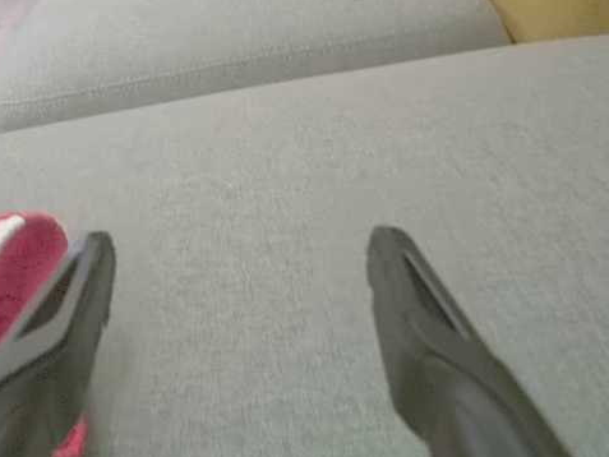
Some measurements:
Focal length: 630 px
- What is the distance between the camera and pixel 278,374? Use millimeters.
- 238 millimeters.
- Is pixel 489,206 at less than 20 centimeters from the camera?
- No.
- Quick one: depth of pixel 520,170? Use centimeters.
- 32.5 centimeters.
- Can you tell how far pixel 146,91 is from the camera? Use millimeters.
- 590 millimeters.
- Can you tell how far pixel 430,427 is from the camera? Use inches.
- 3.3 inches.
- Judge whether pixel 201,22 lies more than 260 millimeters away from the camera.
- Yes.
